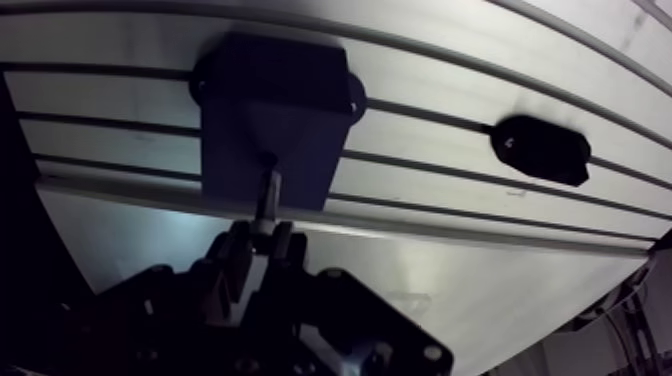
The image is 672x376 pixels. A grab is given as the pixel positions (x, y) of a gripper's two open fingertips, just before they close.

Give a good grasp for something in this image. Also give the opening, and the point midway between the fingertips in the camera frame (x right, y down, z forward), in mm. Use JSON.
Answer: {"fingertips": [[517, 178], [595, 121]], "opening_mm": 87, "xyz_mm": [186, -40, 278]}

